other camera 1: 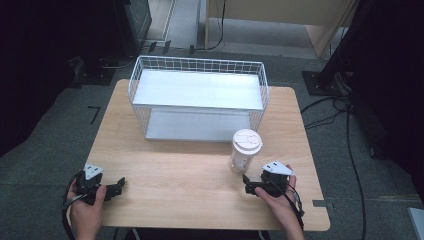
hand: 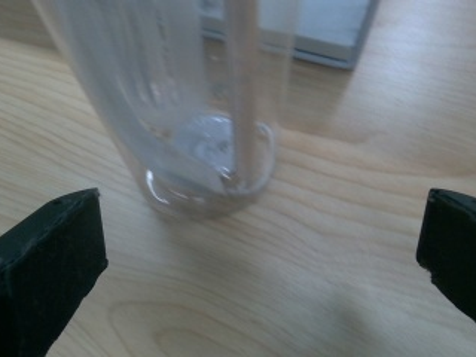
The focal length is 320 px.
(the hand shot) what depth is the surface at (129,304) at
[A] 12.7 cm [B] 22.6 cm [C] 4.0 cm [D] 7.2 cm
[A]
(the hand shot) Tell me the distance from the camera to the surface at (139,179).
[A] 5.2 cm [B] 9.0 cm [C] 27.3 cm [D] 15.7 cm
[D]
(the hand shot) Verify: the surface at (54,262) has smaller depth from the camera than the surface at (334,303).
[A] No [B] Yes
[B]
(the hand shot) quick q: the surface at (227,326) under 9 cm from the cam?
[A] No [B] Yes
[A]
